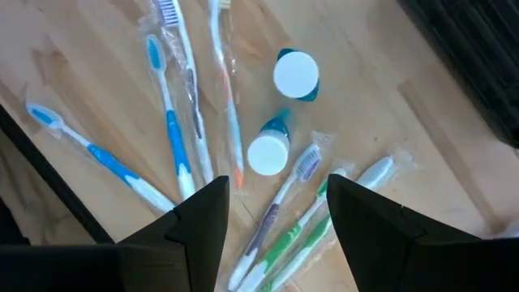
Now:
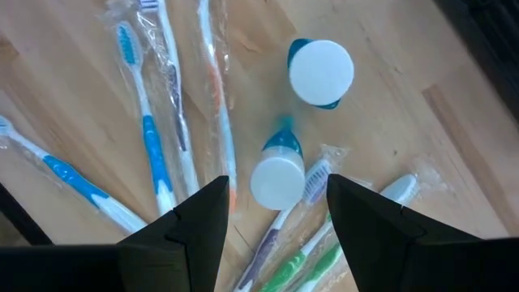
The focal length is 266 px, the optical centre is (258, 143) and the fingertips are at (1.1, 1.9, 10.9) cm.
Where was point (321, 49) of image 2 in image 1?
[294, 58]
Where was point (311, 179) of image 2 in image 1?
[303, 160]
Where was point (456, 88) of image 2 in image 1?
[426, 83]
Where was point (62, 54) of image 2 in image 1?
[103, 62]
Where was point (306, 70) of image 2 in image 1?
[285, 74]
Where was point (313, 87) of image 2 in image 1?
[290, 84]
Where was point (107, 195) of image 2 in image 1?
[137, 176]
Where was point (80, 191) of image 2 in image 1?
[116, 173]
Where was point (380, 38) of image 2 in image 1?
[359, 42]
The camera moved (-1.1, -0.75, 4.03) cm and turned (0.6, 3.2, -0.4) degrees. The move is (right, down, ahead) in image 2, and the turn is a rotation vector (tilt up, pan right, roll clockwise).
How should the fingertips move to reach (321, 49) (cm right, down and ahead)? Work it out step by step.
Same point in image 1: (294, 58)
Lens distortion: small
With the camera's turn undone = (294, 58) rotated by (-0.6, -3.2, 0.4) degrees = (279, 62)
Parallax in x = 279 - 321 = -42 px
Pixels from centre = 279 - 258 = 21 px
Depth = (focal length · move right - pixels from centre · move ahead) / parallax = (266 · (-1.1) - 21 · 4.03) / (-42) = (-292.6 - 84.63) / (-42) = -377.23 / (-42) = 9.0 cm
Right of the camera = (x - centre x) · depth / focal length = (321 - 258) · 9.0 / 266 = 2.1 cm
Down from the camera = (y - centre y) · depth / focal length = (49 - 143) · 9.0 / 266 = -3.2 cm
Offset = (right, down, depth) - fingertips = (2.1, -3.2, 9.0) - (1.1, 1.9, 10.9) = (1.0, -5.1, -1.9) cm
If I closed now, would that point be between the fingertips? no
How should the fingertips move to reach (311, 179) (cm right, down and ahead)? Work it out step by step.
Same point in image 1: (303, 160)
Lens distortion: small
With the camera's turn undone = (303, 160) rotated by (-0.6, -3.2, 0.4) degrees = (288, 163)
Parallax in x = 288 - 311 = -23 px
Pixels from centre = 288 - 258 = 30 px
Depth = (focal length · move right - pixels from centre · move ahead) / parallax = (266 · (-1.1) - 30 · 4.03) / (-23) = (-292.6 - 120.9) / (-23) = -413.5 / (-23) = 18.0 cm
Right of the camera = (x - centre x) · depth / focal length = (311 - 258) · 18.0 / 266 = 3.6 cm
Down from the camera = (y - centre y) · depth / focal length = (179 - 143) · 18.0 / 266 = 2.4 cm
Offset = (right, down, depth) - fingertips = (3.6, 2.4, 18.0) - (1.1, 1.9, 10.9) = (2.5, 0.5, 7.1) cm
If I closed now, would that point be between the fingertips? no
